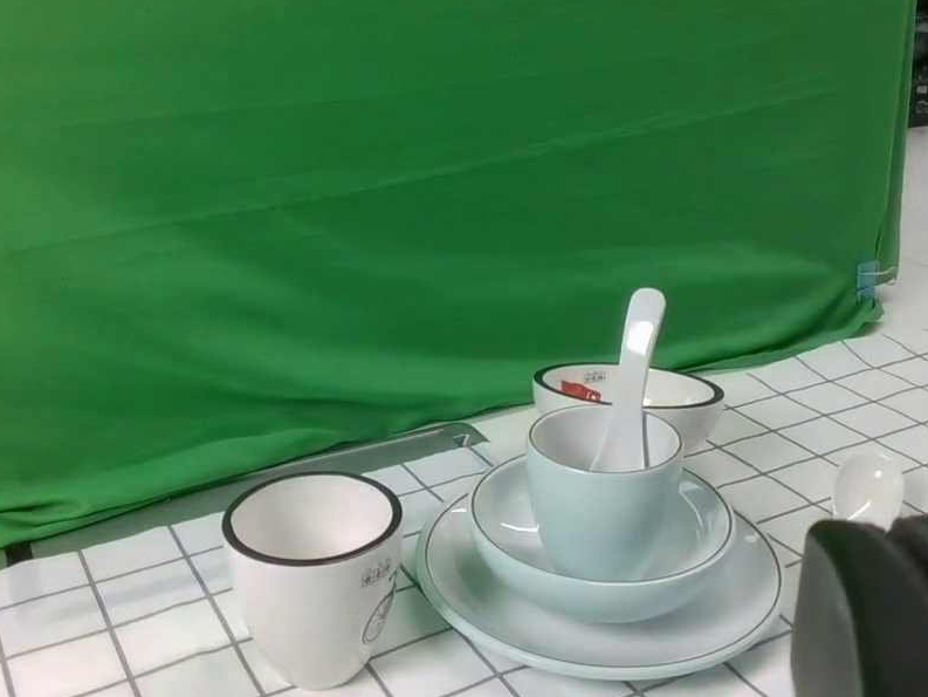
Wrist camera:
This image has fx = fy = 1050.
[request] An instruction says 'move ___ from the cup at (313,527) to reach the spoon at (870,477)' in the camera's view. Which word would make it wrong, left or right? Format: JSON
[reply] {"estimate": "left"}
[request] Were this image turned on its side clockwise, would the cup at (313,527) be shown above or below the spoon at (870,477)? Format: JSON
[reply] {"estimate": "above"}
